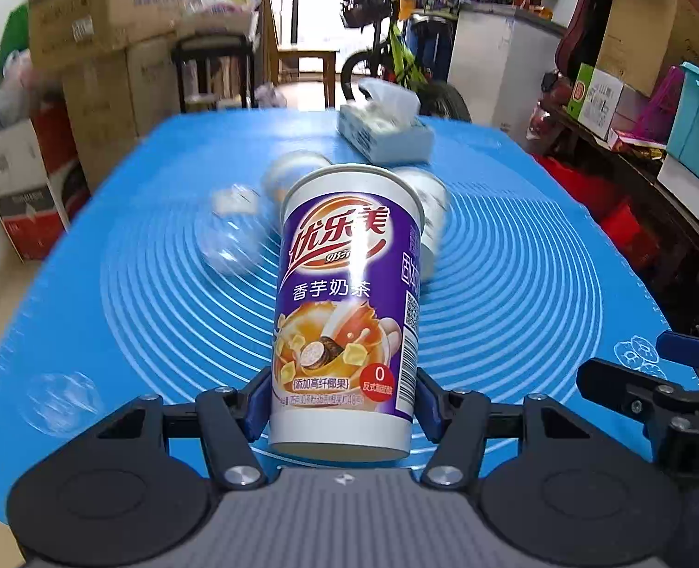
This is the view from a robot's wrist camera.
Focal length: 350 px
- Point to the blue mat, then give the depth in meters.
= (530, 276), 0.296m
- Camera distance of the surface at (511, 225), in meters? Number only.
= 0.358
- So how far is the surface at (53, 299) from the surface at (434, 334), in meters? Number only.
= 0.328
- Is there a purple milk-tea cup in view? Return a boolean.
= True
